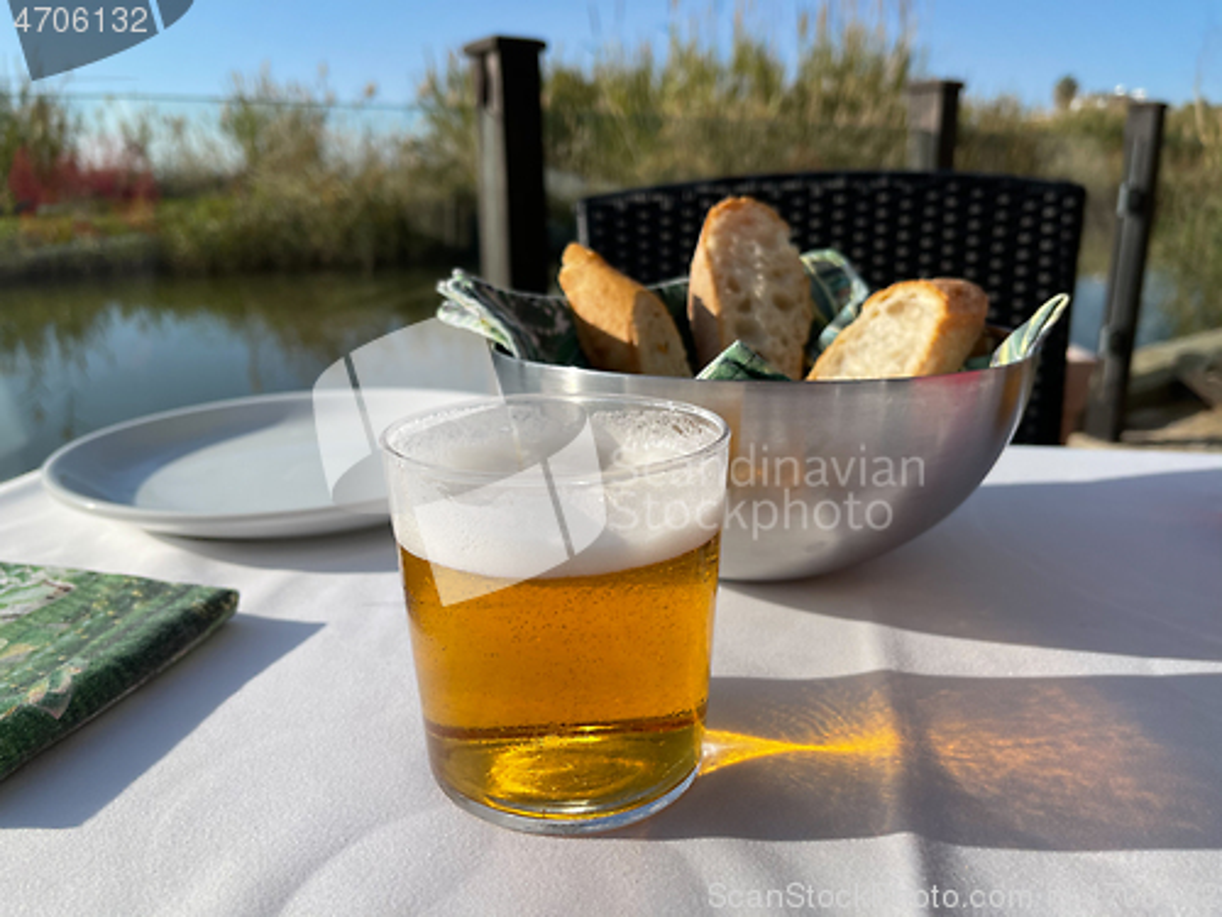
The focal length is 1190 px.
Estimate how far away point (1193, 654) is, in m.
0.375
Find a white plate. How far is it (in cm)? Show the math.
Position in the image: (218, 468)
Opposite edges: (47, 482), (472, 394)
Size in pixels = sqrt((472 - 47)^2 + (482 - 394)^2) = 434 px
Actual size: about 18.9 cm
Depth = focal length * actual size / size in pixels = 1190 * 18.9 / 434 = 51.8 cm
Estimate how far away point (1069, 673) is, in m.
0.366
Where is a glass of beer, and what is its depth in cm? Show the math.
Position in the image: (558, 597)
Opposite edges: (553, 397), (568, 832)
Size in pixels = sqrt((568 - 553)^2 + (832 - 397)^2) = 435 px
Actual size: about 11.2 cm
Depth = focal length * actual size / size in pixels = 1190 * 11.2 / 435 = 30.6 cm
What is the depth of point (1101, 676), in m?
0.364
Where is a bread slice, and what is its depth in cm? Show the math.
Position in the image: (749, 287)
Opposite edges: (729, 199), (790, 377)
Size in pixels = sqrt((790 - 729)^2 + (377 - 199)^2) = 188 px
Actual size: about 7.5 cm
Depth = focal length * actual size / size in pixels = 1190 * 7.5 / 188 = 47.5 cm
